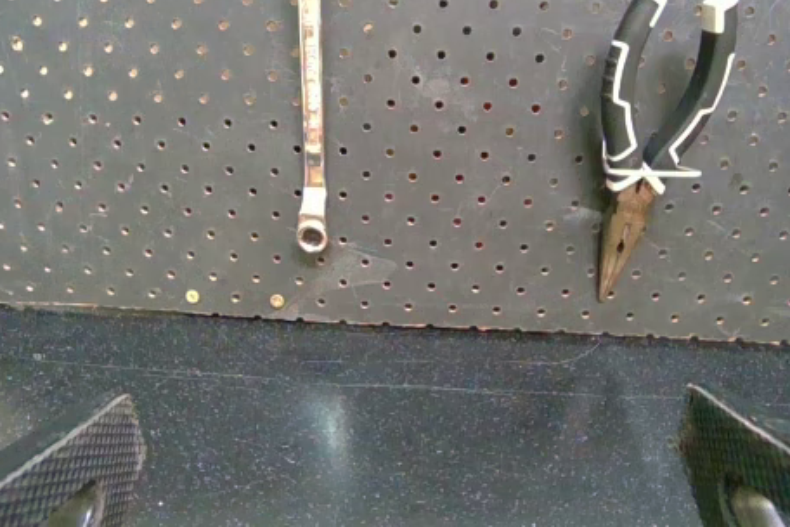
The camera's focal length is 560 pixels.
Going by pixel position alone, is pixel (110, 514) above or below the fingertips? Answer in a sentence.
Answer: In the camera image, pixel (110, 514) is below the fingertips.
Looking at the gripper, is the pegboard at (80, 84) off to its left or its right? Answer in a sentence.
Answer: To grasp the pegboard, the jaws have to slide left.
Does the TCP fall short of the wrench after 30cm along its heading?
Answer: no
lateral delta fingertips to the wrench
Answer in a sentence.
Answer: Laterally, the wrench lies away from the gripper tips by 6.1cm left.
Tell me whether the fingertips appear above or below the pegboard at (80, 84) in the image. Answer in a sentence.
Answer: In the image, the fingertips are below the pegboard at (80, 84).
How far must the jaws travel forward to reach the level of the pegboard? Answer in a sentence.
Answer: The gripper's remaining advance to be level with the pegboard is 22.9cm.
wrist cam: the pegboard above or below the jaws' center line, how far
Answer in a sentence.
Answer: In the eye-in-hand camera, the up/down gap between the gripper's aim and the pegboard is 0.1cm up.
